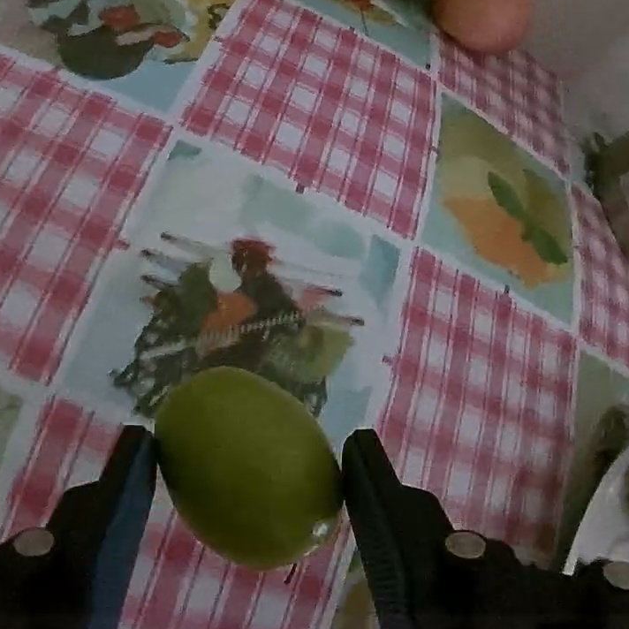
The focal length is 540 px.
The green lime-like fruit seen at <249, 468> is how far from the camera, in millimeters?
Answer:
Around 109 mm.
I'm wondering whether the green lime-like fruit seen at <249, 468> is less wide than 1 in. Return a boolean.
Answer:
False
